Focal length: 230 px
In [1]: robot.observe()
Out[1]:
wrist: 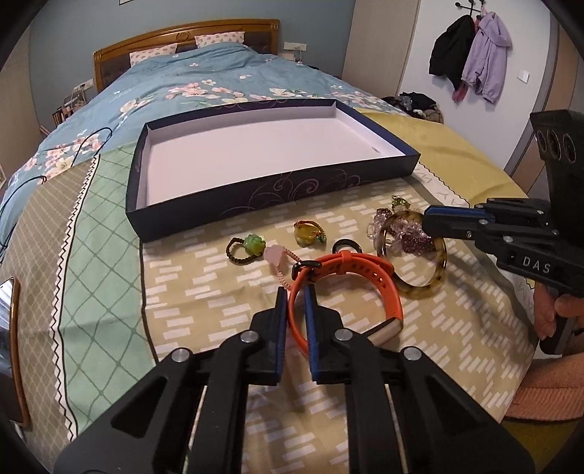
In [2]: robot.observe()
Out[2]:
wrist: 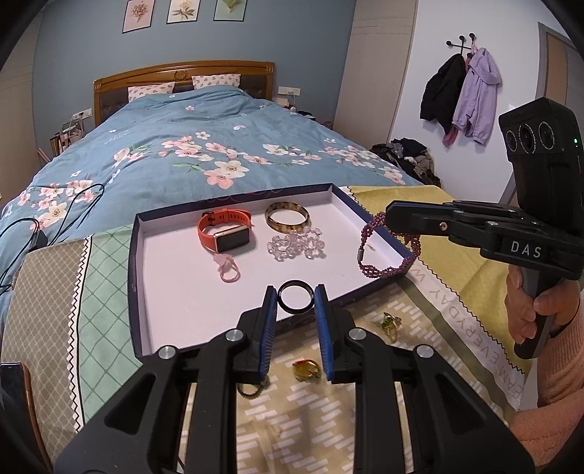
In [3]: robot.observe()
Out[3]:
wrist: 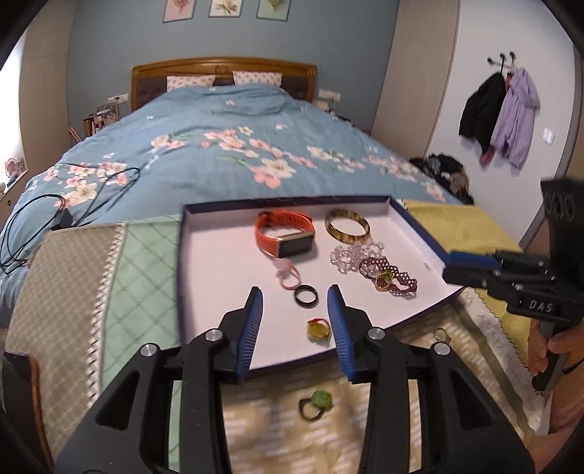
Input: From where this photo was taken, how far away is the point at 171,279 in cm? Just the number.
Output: 18.7
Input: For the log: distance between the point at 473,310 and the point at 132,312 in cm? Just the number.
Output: 37.2
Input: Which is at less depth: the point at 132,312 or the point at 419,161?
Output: point at 132,312
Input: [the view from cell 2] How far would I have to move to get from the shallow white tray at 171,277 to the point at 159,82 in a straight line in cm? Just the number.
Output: 212.1
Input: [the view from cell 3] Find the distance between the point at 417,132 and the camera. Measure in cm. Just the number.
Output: 177.9
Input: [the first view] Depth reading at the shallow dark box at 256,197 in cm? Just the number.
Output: 16.5
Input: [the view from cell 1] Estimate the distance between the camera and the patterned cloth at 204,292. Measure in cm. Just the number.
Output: 12.7
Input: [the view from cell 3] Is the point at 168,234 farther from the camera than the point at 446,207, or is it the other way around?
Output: point at 446,207
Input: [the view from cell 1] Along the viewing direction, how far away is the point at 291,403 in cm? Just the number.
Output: 9.1
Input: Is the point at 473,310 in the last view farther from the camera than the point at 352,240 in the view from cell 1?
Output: Yes
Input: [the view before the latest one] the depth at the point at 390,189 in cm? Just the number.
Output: 43.5
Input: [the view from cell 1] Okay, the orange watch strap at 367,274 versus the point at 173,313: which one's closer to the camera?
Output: point at 173,313
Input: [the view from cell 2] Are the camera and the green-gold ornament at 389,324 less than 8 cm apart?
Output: No
